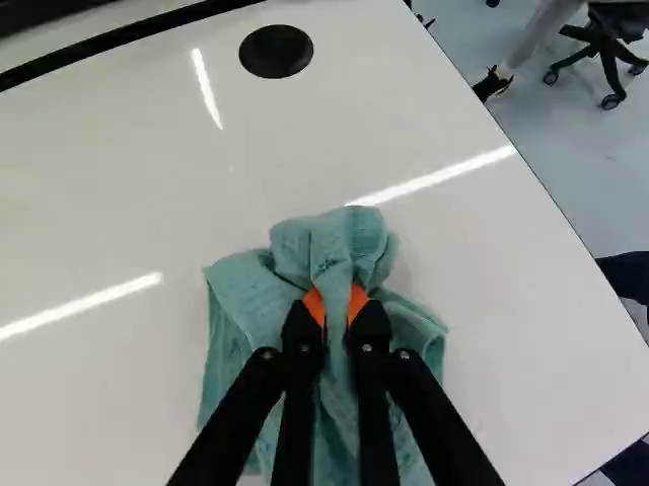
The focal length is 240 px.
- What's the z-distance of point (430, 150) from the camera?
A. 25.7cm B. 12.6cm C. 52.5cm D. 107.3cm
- A
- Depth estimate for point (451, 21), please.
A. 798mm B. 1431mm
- B
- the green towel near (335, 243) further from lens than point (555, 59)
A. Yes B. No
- B
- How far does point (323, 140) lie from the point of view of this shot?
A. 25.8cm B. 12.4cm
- A
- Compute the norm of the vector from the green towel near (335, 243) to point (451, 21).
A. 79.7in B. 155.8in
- A
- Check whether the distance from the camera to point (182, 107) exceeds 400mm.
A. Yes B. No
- B
